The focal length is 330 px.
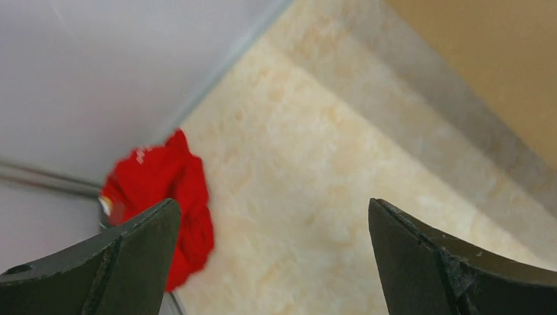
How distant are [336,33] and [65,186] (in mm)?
531

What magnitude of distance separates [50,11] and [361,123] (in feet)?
1.412

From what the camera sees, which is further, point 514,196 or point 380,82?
point 380,82

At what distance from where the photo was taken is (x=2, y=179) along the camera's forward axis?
0.496m

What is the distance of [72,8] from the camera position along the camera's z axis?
0.430 meters

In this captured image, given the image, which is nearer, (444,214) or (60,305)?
(60,305)

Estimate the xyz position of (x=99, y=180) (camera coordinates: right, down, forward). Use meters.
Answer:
(-0.349, 0.044, 0.633)

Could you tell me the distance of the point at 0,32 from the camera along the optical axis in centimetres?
40.3

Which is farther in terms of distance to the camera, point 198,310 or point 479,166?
point 198,310

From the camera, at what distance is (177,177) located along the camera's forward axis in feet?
1.744

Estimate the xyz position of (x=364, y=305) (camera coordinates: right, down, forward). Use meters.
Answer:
(0.102, 0.176, 0.387)

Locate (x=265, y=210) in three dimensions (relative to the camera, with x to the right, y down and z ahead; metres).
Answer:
(-0.020, 0.078, 0.484)

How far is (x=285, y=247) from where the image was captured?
45.5 cm

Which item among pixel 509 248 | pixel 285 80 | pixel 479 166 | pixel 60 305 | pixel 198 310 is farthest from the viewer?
pixel 285 80

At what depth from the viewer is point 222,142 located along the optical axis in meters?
0.559

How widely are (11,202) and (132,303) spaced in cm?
52.2

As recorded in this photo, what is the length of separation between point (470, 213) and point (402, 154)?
10.2cm

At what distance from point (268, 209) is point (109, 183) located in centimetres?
27.7

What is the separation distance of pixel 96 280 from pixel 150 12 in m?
0.499

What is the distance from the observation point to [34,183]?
1.750 ft

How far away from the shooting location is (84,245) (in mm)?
91

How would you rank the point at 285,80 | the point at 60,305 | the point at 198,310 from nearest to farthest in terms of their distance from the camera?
the point at 60,305 → the point at 198,310 → the point at 285,80

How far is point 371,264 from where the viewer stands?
397 mm
